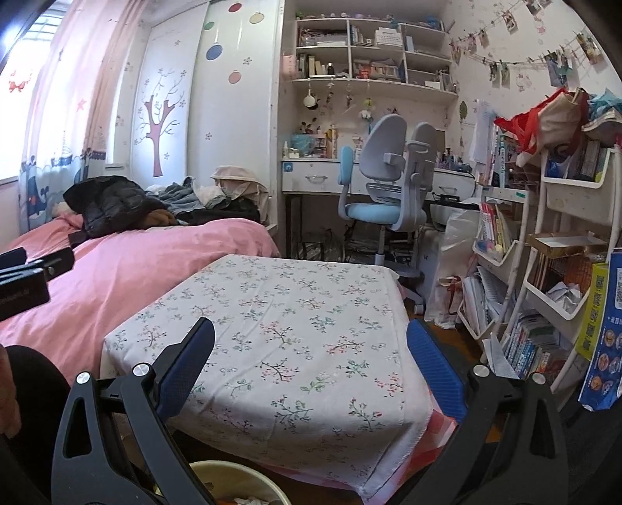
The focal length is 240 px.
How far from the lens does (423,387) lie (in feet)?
0.77

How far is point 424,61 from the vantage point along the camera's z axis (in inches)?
48.83

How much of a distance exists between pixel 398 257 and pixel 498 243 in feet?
2.82

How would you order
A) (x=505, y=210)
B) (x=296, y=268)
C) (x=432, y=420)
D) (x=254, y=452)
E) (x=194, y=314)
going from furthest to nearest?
(x=505, y=210) > (x=296, y=268) > (x=194, y=314) > (x=254, y=452) > (x=432, y=420)

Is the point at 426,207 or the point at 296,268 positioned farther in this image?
the point at 426,207

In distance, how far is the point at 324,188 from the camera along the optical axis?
1370 mm

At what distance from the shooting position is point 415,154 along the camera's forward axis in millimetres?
828

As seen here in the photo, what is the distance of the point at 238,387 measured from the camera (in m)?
0.24

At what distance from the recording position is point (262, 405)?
22.4 cm

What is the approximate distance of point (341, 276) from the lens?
59.0 cm

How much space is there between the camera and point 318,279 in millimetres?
579

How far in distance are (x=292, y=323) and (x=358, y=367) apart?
0.483 ft

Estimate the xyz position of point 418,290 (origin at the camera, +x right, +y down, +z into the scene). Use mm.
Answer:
(636, 222, 1287)

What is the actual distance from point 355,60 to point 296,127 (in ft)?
2.47

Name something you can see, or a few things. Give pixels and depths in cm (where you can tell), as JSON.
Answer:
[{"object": "floral-cloth table", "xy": [296, 323], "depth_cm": 39.8}, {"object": "pale yellow bin", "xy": [237, 478]}]

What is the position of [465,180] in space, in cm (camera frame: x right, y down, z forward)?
(96.5, -44.3, 120.7)

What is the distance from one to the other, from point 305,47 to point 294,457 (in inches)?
82.19

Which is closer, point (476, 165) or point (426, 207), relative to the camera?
point (476, 165)
